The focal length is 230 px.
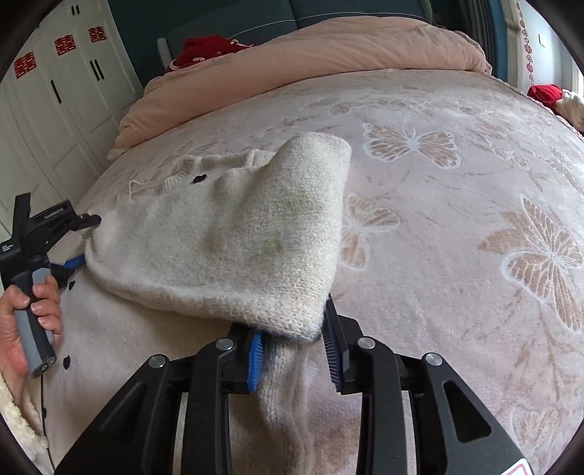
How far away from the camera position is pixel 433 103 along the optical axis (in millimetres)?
274

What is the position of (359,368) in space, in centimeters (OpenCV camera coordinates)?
(2.4, 4.3, 6.8)

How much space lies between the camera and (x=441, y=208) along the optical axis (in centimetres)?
13.8

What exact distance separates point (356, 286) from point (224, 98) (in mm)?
673

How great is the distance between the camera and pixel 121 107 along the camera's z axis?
105.4 centimetres

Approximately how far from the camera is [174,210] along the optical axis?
0.672ft

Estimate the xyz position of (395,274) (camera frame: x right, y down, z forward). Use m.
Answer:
(0.059, 0.017, 0.118)

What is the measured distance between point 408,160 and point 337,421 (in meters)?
0.209

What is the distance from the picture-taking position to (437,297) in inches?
3.98

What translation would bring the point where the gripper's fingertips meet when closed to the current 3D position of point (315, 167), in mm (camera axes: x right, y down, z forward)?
(15, -90, 21)

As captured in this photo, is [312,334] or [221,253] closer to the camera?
[312,334]

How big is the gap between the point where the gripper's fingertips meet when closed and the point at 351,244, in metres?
0.053

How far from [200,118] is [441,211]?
0.633m

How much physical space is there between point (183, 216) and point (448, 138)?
299 millimetres

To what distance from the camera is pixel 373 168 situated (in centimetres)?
18.5

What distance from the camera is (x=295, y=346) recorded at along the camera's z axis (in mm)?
98

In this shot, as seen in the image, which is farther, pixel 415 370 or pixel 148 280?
pixel 148 280

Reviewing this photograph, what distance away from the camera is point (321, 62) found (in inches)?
20.09

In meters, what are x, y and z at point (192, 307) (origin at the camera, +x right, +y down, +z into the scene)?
(-0.054, 0.034, 0.112)

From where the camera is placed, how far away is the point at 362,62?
512 mm

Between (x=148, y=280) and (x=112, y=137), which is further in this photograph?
(x=112, y=137)

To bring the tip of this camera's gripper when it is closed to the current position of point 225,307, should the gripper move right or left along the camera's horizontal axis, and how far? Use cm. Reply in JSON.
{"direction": "left", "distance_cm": 3.1}

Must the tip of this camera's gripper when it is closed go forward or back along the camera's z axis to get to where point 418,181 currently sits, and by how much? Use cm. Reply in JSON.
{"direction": "forward", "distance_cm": 3.1}

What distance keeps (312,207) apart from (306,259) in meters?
0.034

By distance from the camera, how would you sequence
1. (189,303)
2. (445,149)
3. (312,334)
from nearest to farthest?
(312,334) < (189,303) < (445,149)

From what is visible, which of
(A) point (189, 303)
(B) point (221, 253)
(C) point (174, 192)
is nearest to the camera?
(A) point (189, 303)

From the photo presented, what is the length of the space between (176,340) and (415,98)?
18.83 inches
